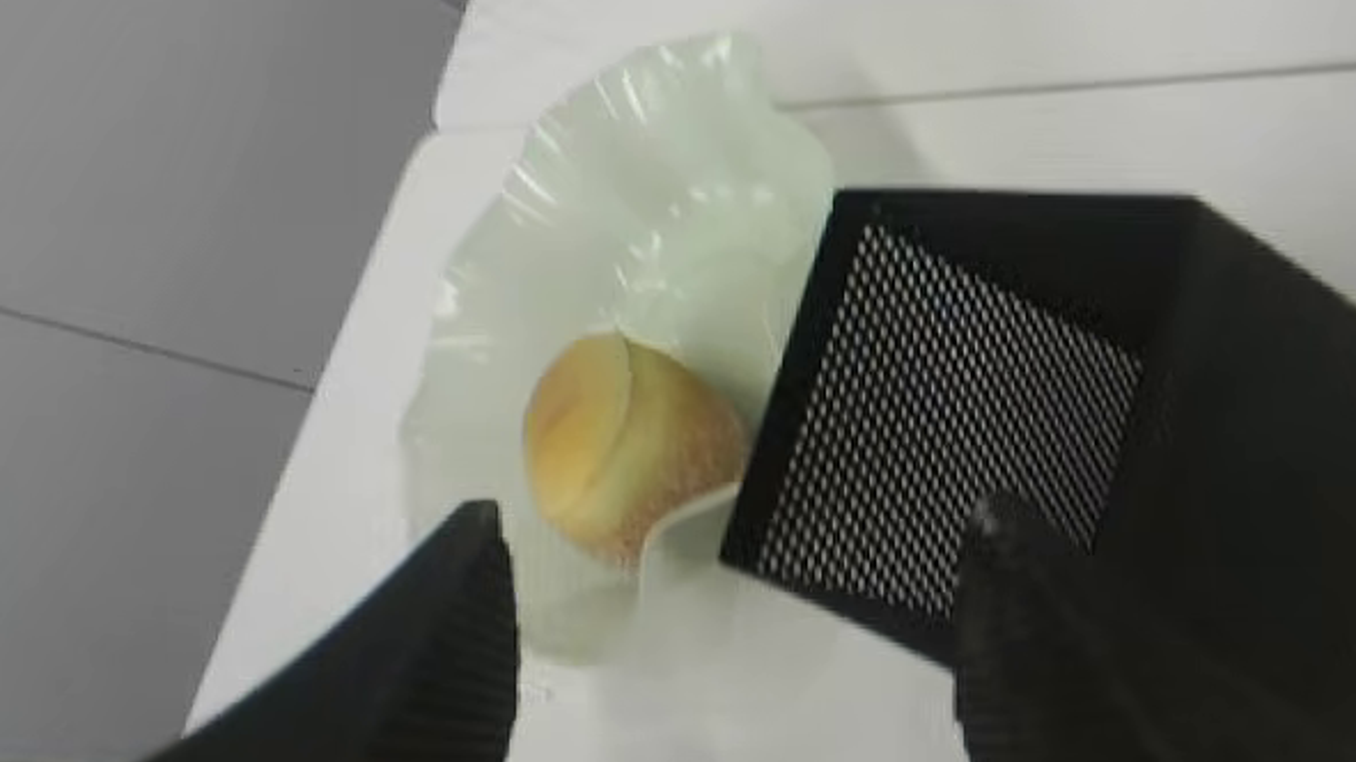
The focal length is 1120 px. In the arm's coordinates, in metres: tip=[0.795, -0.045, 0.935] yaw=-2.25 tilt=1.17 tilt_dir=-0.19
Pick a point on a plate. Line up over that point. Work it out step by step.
Plate: pixel (659, 210)
Going straight down, the gripper lands at: (1329, 698)
Error right in the picture ≈ -0.194 m
Error up in the picture ≈ 0.206 m
Picture right, in the arm's axes = (cos(yaw), sin(yaw)) = (cos(-2.25), sin(-2.25)) = (-0.628, -0.778)
Picture up, in the arm's axes = (-sin(yaw), cos(yaw)) = (0.778, -0.628)
Move = error right × picture right + error up × picture up = -0.194 × (-0.628, -0.778) + 0.206 × (0.778, -0.628) = (0.282, 0.022) m
Target = tip + move = (0.795, -0.045) + (0.282, 0.022) = (1.077, -0.023) m
Distance to move = √(0.282² + 0.022²) = 0.283 m
Lined up already (within 0.02 m)? 0.283 ≥ 0.02, so no
